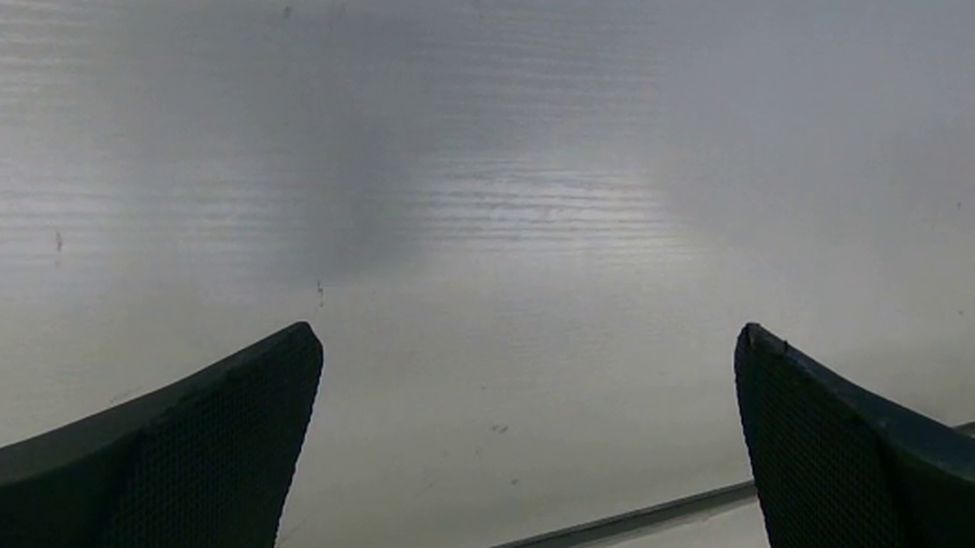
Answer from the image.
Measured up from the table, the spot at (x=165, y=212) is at 0.0 centimeters.
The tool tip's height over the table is 13.1 centimeters.
